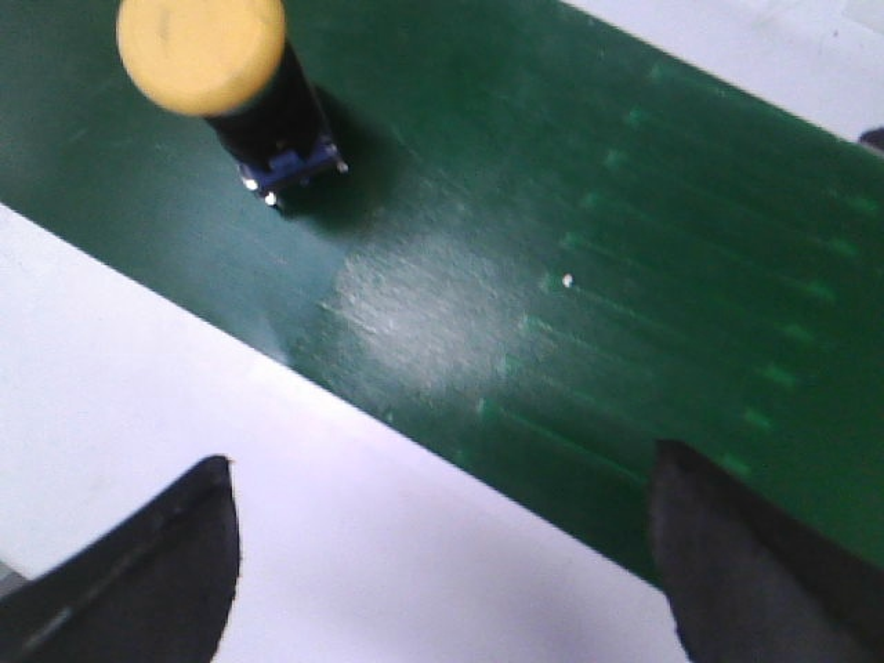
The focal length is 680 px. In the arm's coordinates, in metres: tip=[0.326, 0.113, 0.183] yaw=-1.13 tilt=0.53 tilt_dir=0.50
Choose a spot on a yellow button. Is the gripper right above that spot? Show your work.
Yellow button: at (200, 55)
Where the gripper would land: (464, 471)
Gap right in the picture ≈ -0.053 m
Gap up in the picture ≈ 0.094 m
Picture right, in the arm's axes = (cos(yaw), sin(yaw)) = (cos(-1.13), sin(-1.13)) = (0.427, -0.904)
Picture up, in the arm's axes = (-sin(yaw), cos(yaw)) = (0.904, 0.427)
Move = gap right * picture right + gap up * picture up = -0.053 * (0.427, -0.904) + 0.094 * (0.904, 0.427) = (0.062, 0.088) m
New position = tip + move = (0.326, 0.113) + (0.062, 0.088) = (0.388, 0.201) m
Distance to move = sqrt(0.062^2 + 0.088^2) = 0.108 m
Lined up (within 0.02 m)? 0.108 >= 0.02, so no
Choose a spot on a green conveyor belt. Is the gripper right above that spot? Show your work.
Green conveyor belt: at (582, 254)
Where the gripper would land: (464, 471)
Gap right in the picture ≈ 0.039 m
Gap up in the picture ≈ 0.067 m
Picture right, in the arm's axes = (cos(yaw), sin(yaw)) = (cos(-1.13), sin(-1.13)) = (0.427, -0.904)
Picture up, in the arm's axes = (-sin(yaw), cos(yaw)) = (0.904, 0.427)
Move = gap right * picture right + gap up * picture up = 0.039 * (0.427, -0.904) + 0.067 * (0.904, 0.427) = (0.077, -0.007) m
New position = tip + move = (0.326, 0.113) + (0.077, -0.007) = (0.403, 0.106) m
Distance to move = sqrt(0.077^2 + (-0.007)^2) = 0.077 m
Lined up (within 0.02 m)? 0.077 >= 0.02, so no
